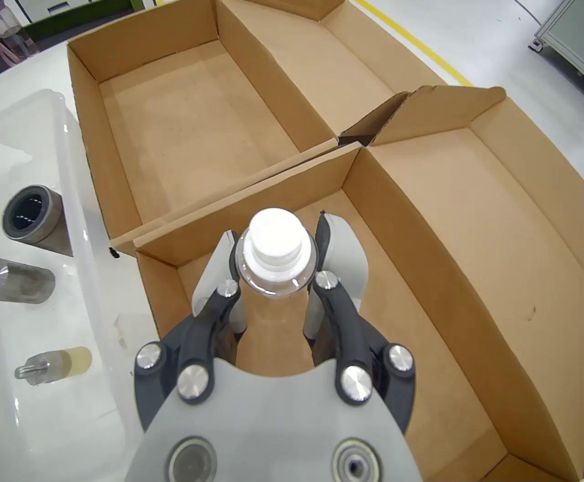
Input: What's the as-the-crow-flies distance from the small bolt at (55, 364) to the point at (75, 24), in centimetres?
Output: 110.7 cm.
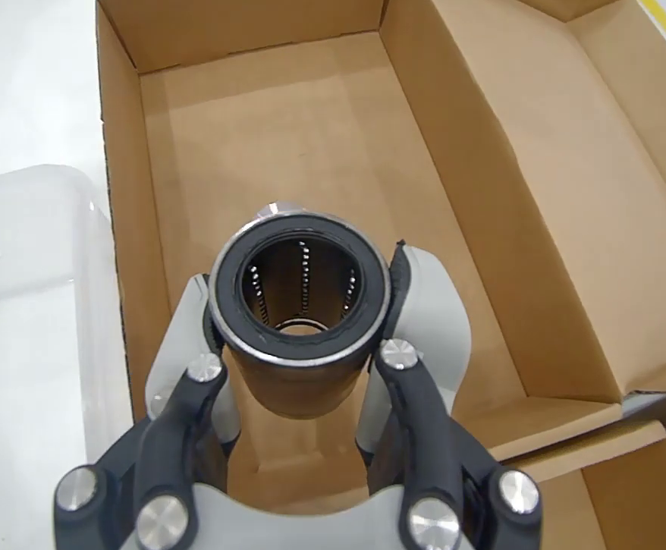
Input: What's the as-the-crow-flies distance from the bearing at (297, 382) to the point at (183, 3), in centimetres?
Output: 26.8 cm.
